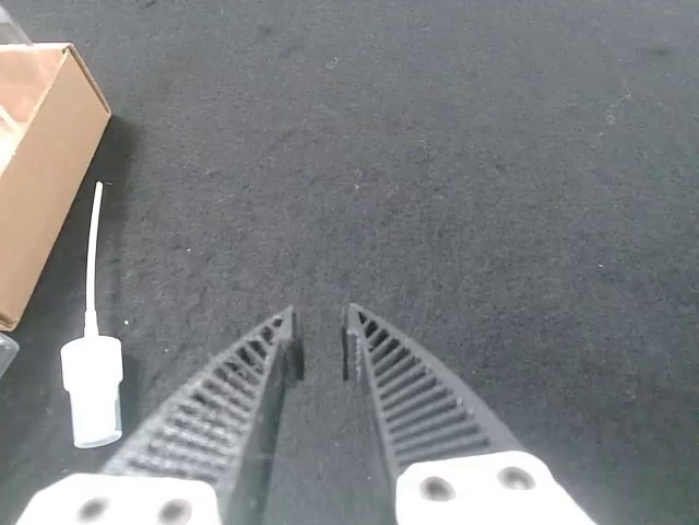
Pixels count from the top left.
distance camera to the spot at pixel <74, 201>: 285mm
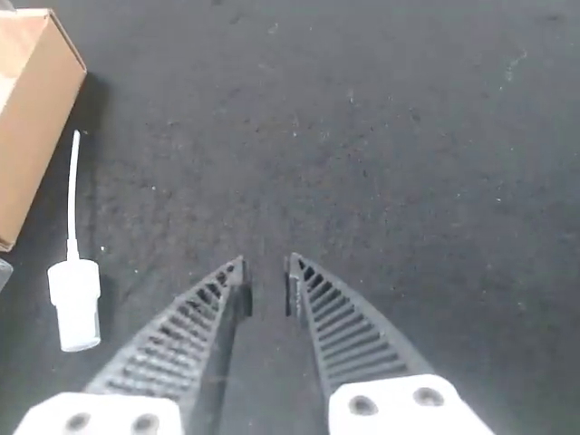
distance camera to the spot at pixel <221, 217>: 238mm
